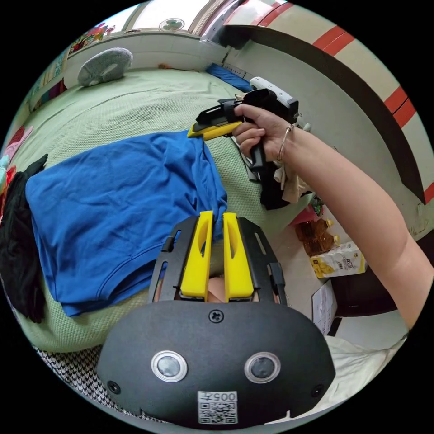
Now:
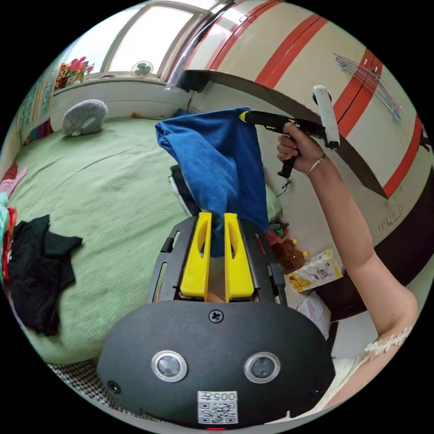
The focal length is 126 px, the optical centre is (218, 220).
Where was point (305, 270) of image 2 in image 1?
[332, 255]
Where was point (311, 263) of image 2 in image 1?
[339, 249]
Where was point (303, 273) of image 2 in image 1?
[328, 259]
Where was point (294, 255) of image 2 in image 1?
[325, 238]
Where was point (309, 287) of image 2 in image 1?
[330, 275]
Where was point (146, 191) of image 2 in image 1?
[183, 122]
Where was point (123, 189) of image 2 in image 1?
[150, 118]
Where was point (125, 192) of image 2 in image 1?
[153, 122]
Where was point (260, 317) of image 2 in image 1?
on the gripper
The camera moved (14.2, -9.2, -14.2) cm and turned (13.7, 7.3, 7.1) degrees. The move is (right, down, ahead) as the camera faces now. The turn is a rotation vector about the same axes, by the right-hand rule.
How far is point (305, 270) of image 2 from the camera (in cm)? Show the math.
In image 1: (332, 255)
Lens distortion: too large to triangulate
Depth ≈ 120.8 cm
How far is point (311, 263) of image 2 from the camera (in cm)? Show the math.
In image 1: (339, 249)
Lens distortion: too large to triangulate
Depth ≈ 117.7 cm
